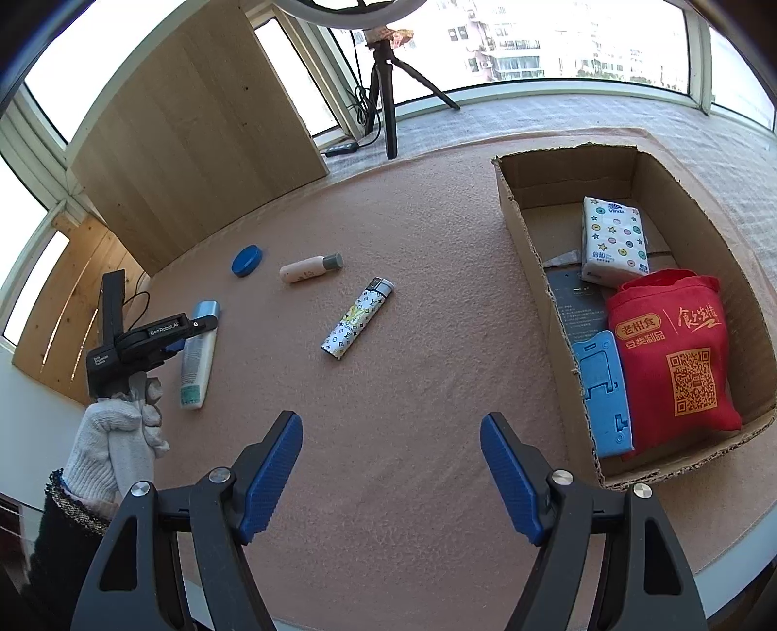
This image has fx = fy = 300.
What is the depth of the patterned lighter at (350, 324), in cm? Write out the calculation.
Real size ≈ 8.3 cm
Endpoints: (329, 353), (386, 279)
Apparent size = √((386 − 329)² + (353 − 279)²) = 93 px
Distance from the camera = focal length × real size / apparent size = 300 × 8.3 / 93 = 26.8 cm
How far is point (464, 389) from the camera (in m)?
0.21
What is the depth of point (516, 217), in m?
0.18
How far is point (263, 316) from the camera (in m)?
0.32
